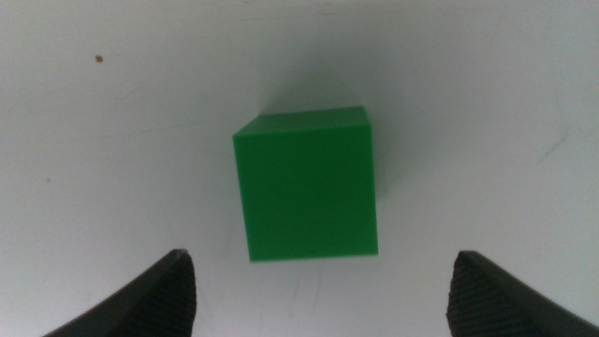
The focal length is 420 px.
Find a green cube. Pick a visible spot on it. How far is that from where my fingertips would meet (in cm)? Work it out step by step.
Where the fingertips would meet: at (323, 280), depth ≈ 11.9 cm
Green cube: at (304, 150), depth ≈ 14.1 cm
Ahead = object depth − fingertip depth = 14.1 − 11.9 = 2.2 cm
Right of the fingertips ≈ -0.5 cm
Down from the fingertips ≈ -3.7 cm
Distance = √(ahead² + right² + down²) = √(2.2² + (-0.5)² + (-3.7)²) = 4.3 cm
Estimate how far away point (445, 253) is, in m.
0.201
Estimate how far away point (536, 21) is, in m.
0.174
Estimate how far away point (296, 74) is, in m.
0.187
